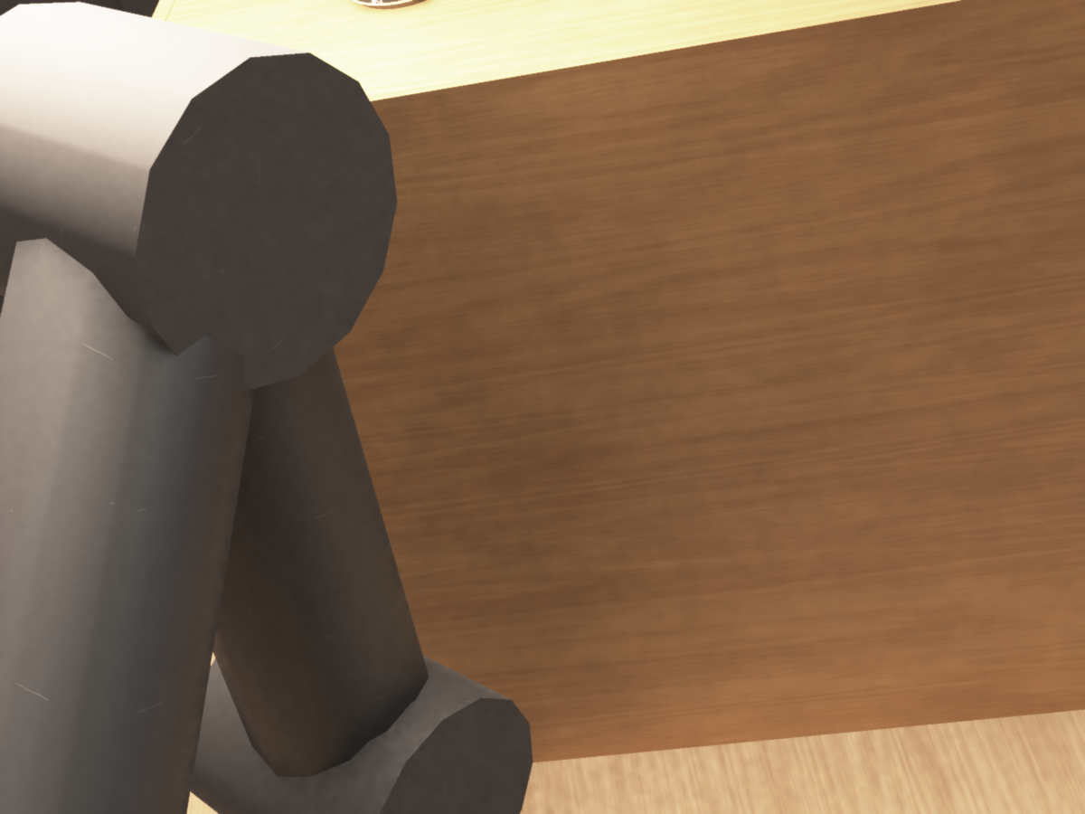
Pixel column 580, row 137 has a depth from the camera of 23.1 in.
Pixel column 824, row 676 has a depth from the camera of 31.7 in.
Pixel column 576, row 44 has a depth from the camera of 22.7 in.
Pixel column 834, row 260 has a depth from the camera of 24.5 in.
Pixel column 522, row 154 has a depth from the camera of 23.3 in.
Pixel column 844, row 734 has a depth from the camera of 32.9 in.
